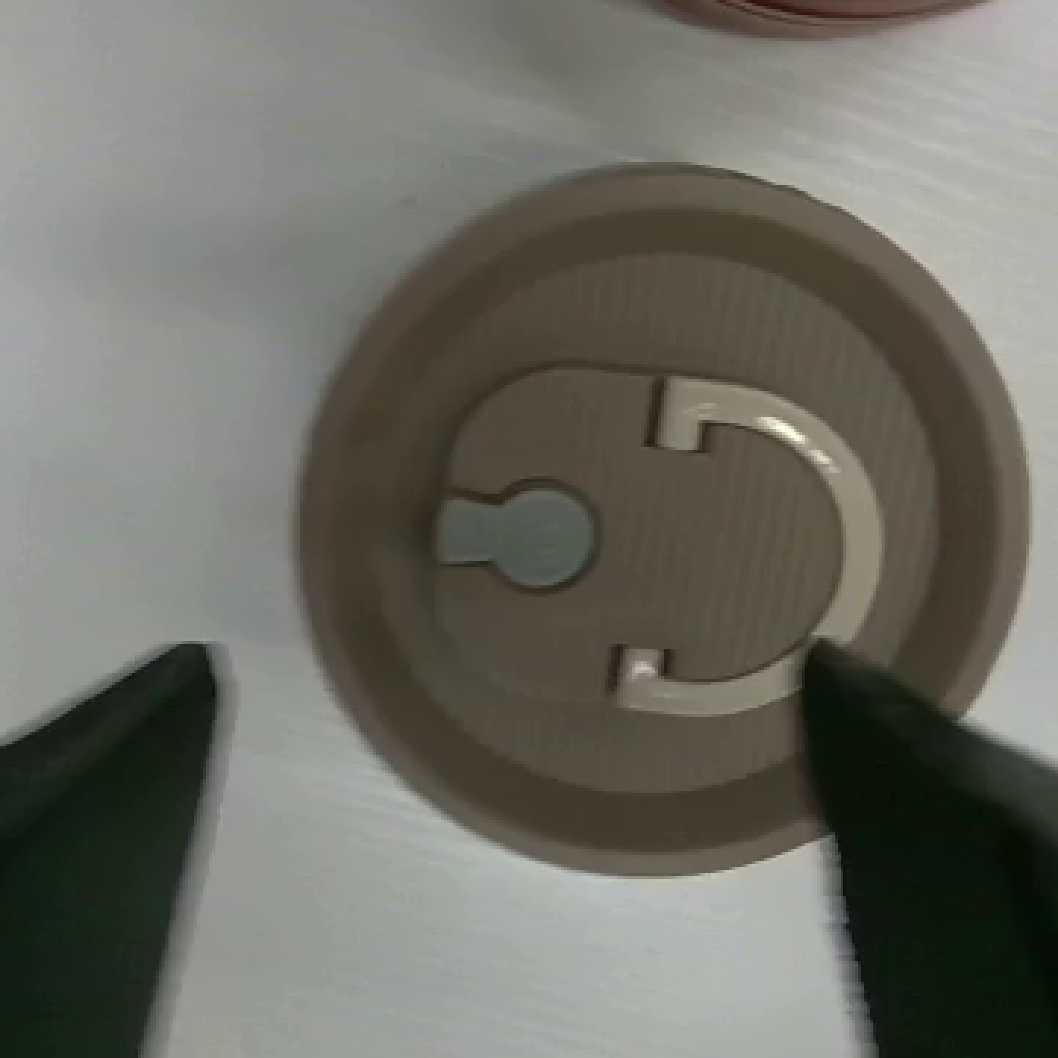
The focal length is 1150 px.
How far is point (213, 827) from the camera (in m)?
0.264
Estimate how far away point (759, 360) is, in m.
0.175
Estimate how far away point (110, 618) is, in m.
0.250
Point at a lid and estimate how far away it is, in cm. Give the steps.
Position in the image: (668, 430)
Opposite edges: (382, 754), (932, 279)
Apparent span = √((932 - 382)² + (754 - 279)²) = 727 px
Physical span ≈ 11.5 cm
Distance = focal length · physical span / apparent span = 1150 · 11.5 / 727 = 18.2 cm
